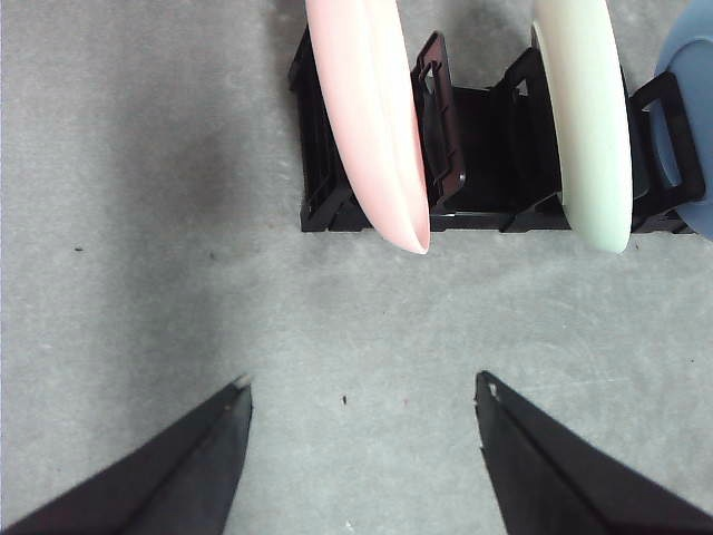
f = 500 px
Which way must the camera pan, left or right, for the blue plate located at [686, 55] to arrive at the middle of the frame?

right

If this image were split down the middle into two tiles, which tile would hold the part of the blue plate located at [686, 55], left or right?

right

